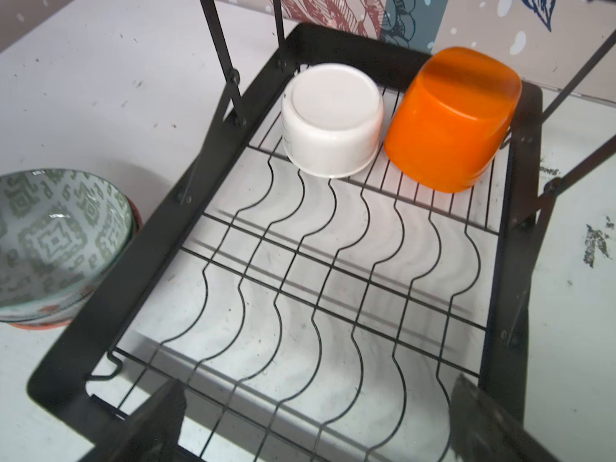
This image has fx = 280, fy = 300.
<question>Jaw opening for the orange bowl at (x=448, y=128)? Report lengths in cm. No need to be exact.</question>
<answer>9 centimetres</answer>
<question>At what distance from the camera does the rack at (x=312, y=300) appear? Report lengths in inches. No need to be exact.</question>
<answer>10 inches</answer>
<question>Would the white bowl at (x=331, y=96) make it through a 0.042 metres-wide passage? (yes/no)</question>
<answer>No</answer>
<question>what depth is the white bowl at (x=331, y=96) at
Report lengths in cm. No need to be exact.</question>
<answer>27 centimetres</answer>
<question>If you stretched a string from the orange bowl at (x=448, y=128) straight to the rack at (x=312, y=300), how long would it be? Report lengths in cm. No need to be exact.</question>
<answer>18 centimetres</answer>
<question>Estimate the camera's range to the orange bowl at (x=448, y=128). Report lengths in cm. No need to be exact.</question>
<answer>24 centimetres</answer>
